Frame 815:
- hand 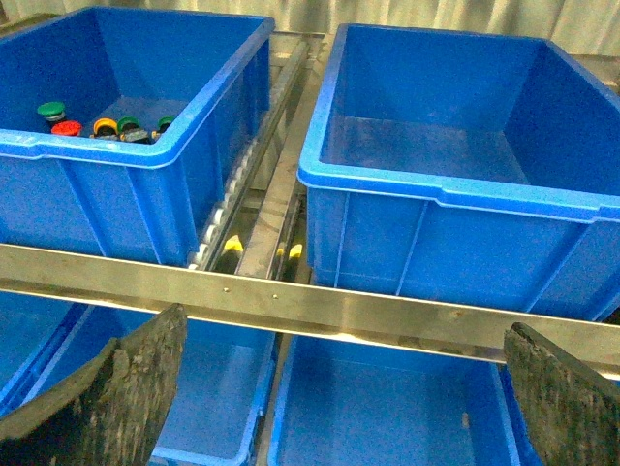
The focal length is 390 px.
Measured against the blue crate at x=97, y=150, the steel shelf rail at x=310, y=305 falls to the right in the image.
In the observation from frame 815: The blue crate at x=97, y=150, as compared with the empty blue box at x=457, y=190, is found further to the left in the image.
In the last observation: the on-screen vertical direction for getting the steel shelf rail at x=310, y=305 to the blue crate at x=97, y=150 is up
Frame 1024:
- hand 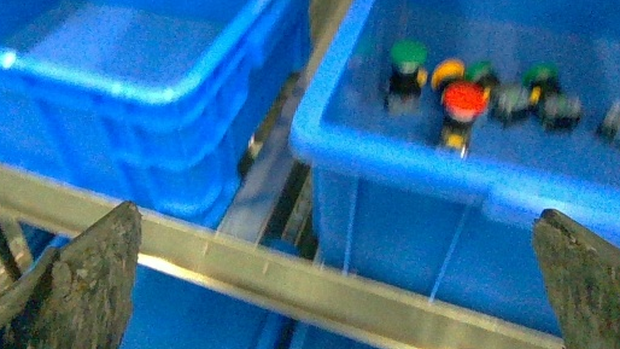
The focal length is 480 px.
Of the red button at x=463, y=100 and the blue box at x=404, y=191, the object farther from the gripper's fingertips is the red button.
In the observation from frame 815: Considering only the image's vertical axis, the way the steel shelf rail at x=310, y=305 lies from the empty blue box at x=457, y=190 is down.
